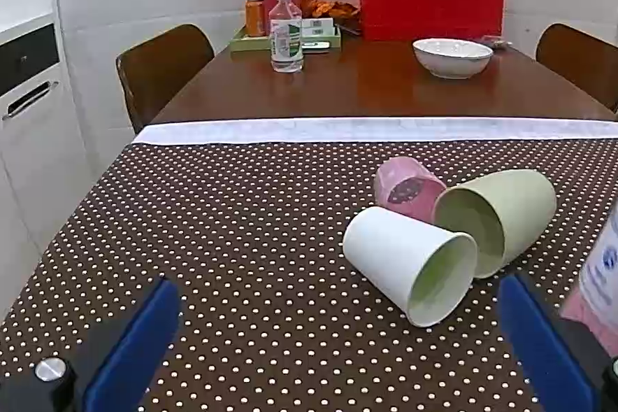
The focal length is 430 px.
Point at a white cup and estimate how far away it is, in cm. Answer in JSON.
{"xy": [410, 265], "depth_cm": 27.7}
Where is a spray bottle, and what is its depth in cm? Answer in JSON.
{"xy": [286, 24], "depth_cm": 85.1}
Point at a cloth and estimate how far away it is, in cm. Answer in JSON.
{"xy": [264, 392], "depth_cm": 25.0}
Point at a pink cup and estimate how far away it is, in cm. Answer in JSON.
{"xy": [407, 187], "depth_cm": 36.8}
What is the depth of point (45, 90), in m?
1.238
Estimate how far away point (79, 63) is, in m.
1.371
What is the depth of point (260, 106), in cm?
70.7
